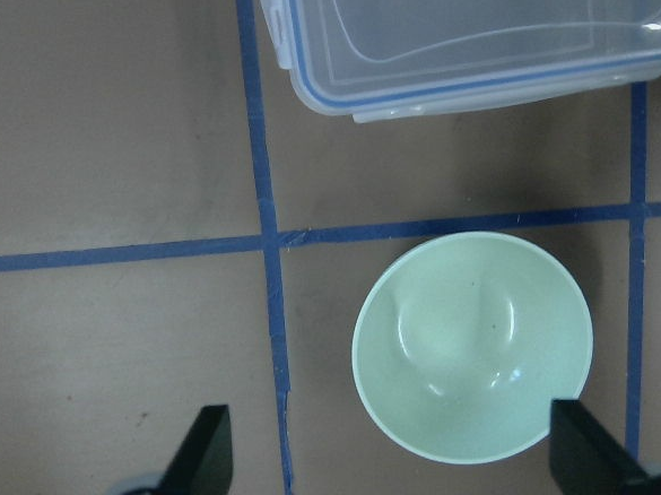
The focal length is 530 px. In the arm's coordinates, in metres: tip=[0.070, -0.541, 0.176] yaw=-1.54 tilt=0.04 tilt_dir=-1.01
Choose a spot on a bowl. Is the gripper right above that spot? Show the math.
Bowl: pixel (472, 336)
Going straight down, the gripper lands at: (361, 305)
Error right in the picture ≈ 0.076 m
Error up in the picture ≈ -0.034 m
Picture right, in the arm's axes = (cos(yaw), sin(yaw)) = (cos(-1.54), sin(-1.54)) = (0.031, -1.000)
Picture up, in the arm's axes = (-sin(yaw), cos(yaw)) = (1.000, 0.031)
Move = error right * picture right + error up * picture up = 0.076 * (0.031, -1.000) + (-0.034) * (1.000, 0.031) = (-0.032, -0.077) m
Goal = tip + move = (0.070, -0.541) + (-0.032, -0.077) = (0.038, -0.618) m
Distance to move = sqrt((-0.032)^2 + (-0.077)^2) = 0.083 m
Lined up (within 0.02 m)? 0.083 >= 0.02, so no
